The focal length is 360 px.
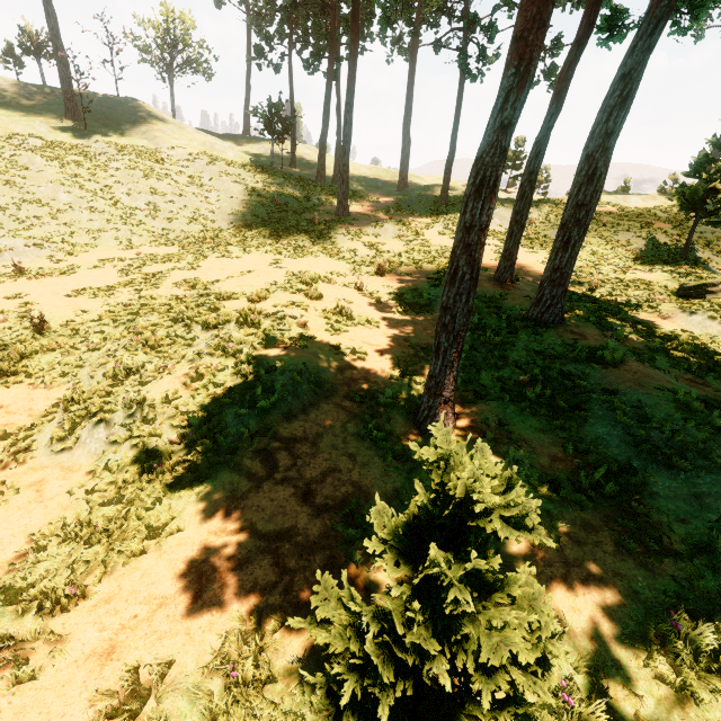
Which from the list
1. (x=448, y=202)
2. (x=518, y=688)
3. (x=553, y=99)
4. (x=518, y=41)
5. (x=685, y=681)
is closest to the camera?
(x=518, y=688)

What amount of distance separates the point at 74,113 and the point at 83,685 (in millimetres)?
44141

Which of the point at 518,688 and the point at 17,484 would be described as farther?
the point at 17,484

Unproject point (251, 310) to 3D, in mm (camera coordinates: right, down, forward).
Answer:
(-3586, -1654, 11891)

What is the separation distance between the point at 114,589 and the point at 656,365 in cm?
1254

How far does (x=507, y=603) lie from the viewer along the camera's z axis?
8.28ft

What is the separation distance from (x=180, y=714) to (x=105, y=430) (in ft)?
19.4

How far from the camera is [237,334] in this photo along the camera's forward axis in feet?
31.7

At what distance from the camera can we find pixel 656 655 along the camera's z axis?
4148mm

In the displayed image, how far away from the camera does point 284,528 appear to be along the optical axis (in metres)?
5.57

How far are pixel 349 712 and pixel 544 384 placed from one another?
320 inches

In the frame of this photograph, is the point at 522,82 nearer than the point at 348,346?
Yes

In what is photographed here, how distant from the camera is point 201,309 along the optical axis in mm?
12695

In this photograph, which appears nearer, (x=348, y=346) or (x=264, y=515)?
(x=264, y=515)

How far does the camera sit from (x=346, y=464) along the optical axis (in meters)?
6.77

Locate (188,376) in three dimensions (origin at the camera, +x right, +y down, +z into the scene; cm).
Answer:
(-428, 41, 898)

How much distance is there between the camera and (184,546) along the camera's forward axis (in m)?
5.34

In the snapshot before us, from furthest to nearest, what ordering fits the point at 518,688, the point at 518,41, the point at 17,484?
the point at 17,484 → the point at 518,41 → the point at 518,688

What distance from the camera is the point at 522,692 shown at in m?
2.32

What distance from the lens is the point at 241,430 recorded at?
24.3 feet

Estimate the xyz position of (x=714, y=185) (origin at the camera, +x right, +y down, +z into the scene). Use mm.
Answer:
(15848, -7836, 16125)

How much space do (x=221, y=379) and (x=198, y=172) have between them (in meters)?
27.9

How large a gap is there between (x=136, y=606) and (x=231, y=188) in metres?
29.9
